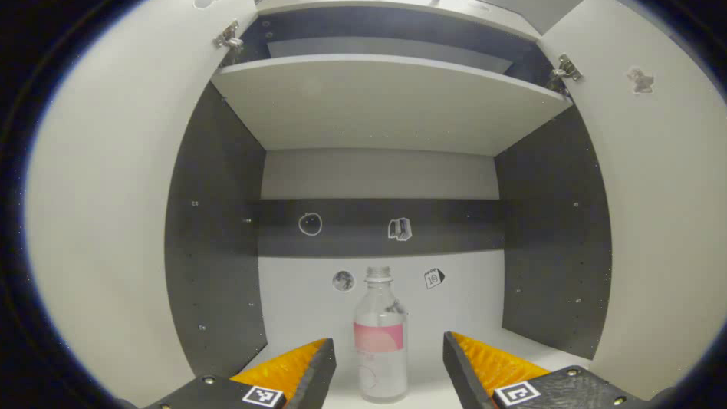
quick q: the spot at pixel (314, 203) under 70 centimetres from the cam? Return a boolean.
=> true
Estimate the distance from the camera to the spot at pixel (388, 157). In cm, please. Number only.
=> 49.3
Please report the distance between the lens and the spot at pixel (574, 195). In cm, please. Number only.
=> 27.2
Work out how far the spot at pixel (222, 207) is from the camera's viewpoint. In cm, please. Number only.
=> 30.4
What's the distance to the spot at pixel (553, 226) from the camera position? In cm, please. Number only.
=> 32.2
